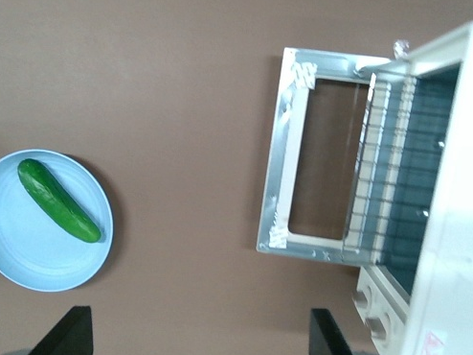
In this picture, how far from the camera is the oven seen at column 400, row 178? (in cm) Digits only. 49.6
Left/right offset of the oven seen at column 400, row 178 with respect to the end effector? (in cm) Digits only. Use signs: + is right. 23.7
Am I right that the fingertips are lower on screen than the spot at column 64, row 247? yes
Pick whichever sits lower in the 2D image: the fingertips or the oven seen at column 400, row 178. the fingertips
